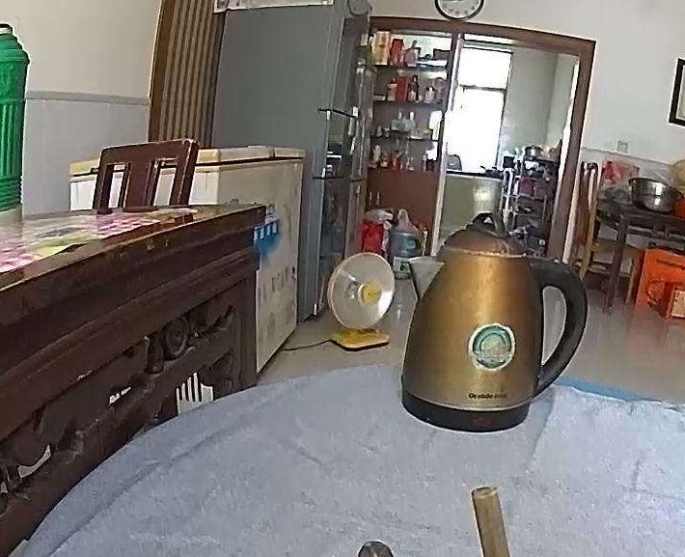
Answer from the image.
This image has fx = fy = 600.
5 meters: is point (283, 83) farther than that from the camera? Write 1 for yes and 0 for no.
0

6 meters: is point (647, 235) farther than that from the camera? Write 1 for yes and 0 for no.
0

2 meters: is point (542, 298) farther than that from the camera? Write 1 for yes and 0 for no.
0

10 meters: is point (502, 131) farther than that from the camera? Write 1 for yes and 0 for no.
0

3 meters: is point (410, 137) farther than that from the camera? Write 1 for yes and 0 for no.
1

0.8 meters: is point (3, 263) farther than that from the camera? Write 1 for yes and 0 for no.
0

